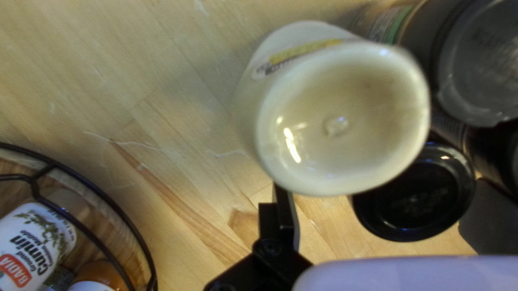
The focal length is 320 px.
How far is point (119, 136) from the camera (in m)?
0.228
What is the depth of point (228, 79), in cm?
20.9
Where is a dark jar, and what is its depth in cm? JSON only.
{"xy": [495, 66], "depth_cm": 9.2}
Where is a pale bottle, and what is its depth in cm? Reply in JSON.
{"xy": [342, 119], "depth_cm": 8.0}
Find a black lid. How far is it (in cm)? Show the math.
Pixel: (414, 195)
Opposite edges: (371, 232), (468, 164)
Apparent span = √((468 - 371)² + (232 - 164)²) = 118 px
True span ≈ 4.3 cm
Distance = focal length × true span / apparent span = 320 × 4.3 / 118 = 11.7 cm
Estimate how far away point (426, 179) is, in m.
0.115
